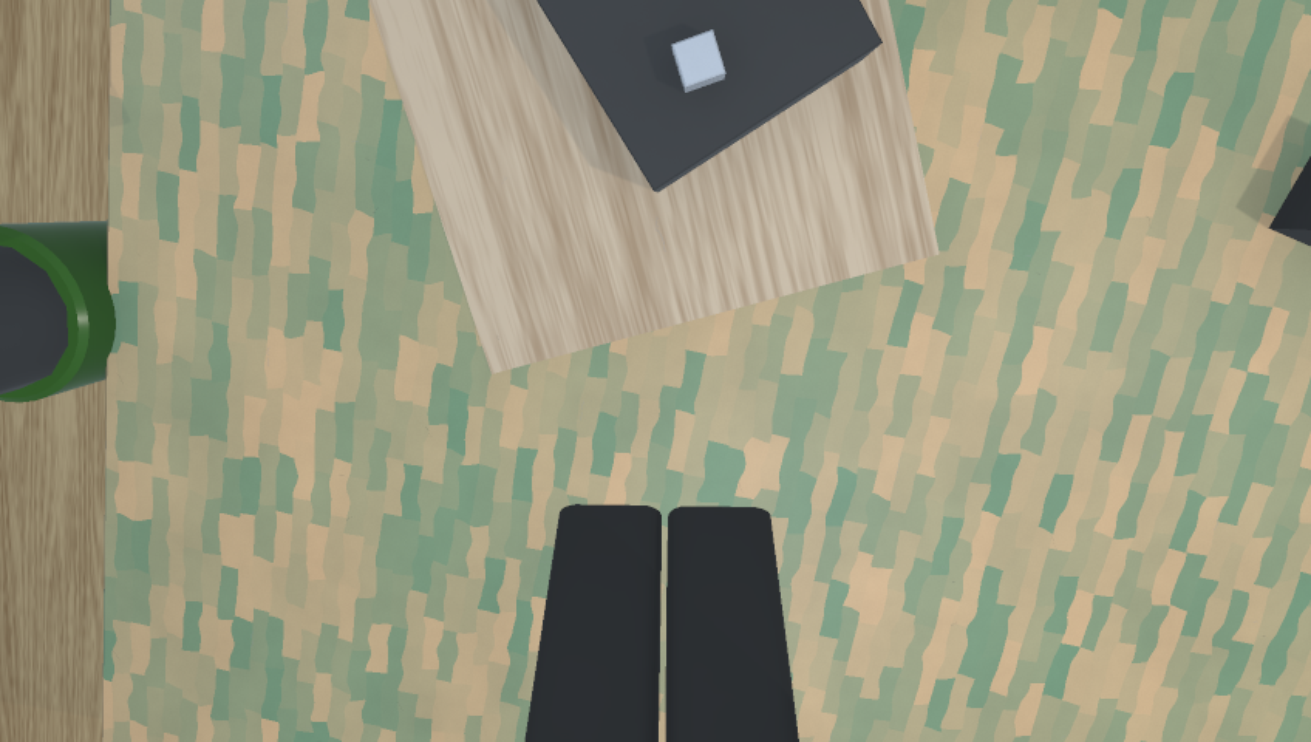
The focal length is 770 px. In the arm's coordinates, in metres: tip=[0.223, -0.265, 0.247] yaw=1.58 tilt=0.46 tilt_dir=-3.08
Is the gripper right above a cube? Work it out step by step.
Cube: pixel (699, 61)
Going straight down, the gripper lands at: (685, 290)
Gap right in the image ≈ 0.004 m
Gap up in the image ≈ 0.097 m
Image right, in the arm's axes = (cos(yaw), sin(yaw)) = (cos(1.58), sin(1.58)) = (-0.009, 1.000)
Image up, in the arm's axes = (-sin(yaw), cos(yaw)) = (-1.000, -0.009)
Move = gap right * image right + gap up * image up = 0.004 * (-0.009, 1.000) + 0.097 * (-1.000, -0.009) = (-0.097, 0.003) m
Goal = tip + move = (0.223, -0.265) + (-0.097, 0.003) = (0.126, -0.262) m
Length of the move = sqrt((-0.097)^2 + 0.003^2) = 0.097 m
Lined up (within 0.02 m)? 0.097 >= 0.02, so no
